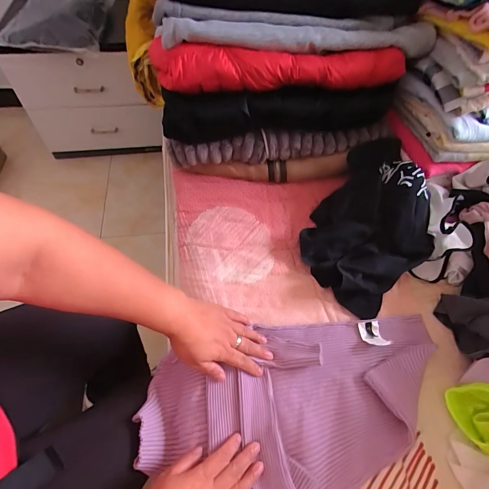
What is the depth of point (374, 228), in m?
0.557
